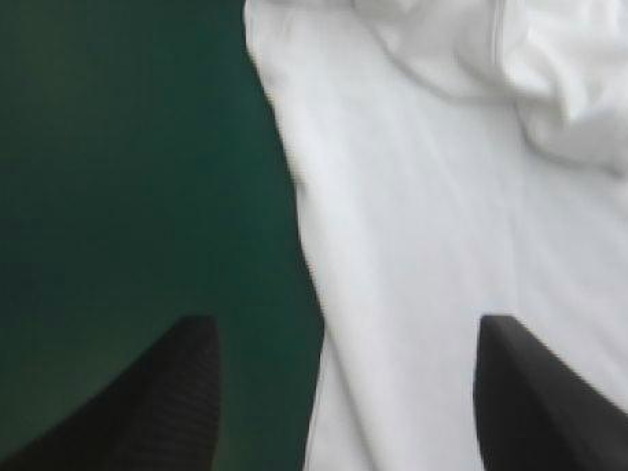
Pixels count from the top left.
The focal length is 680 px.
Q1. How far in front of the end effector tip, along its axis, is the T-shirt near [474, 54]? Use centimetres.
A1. About 25.8 cm.

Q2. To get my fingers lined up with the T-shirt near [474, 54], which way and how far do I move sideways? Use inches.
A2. For the T-shirt near [474, 54]: 2.7 in right.

